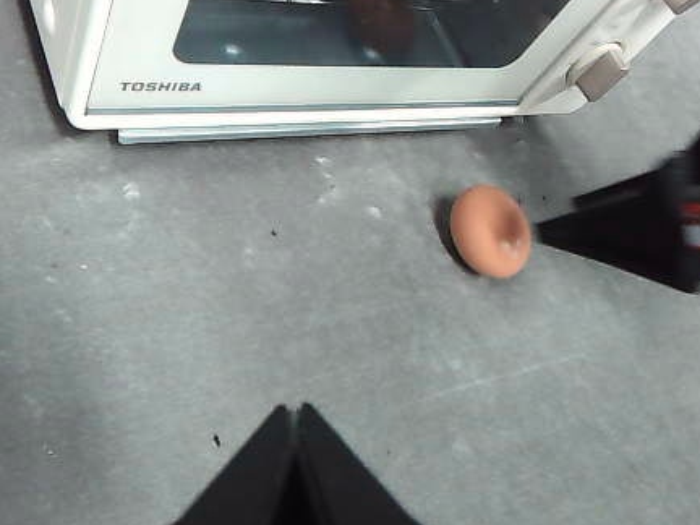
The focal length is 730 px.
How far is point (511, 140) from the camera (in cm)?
54.2
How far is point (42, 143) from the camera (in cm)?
38.1
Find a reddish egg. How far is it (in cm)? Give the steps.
Position in the image: (490, 229)
Edges: (490, 187), (490, 276)
Size in the image = 276 - 187 = 89 px
Actual size ≈ 5.7 cm
Distance from the camera = focal length * actual size / size in the image = 730 * 5.7 / 89 = 46.8 cm
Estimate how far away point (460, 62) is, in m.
0.440
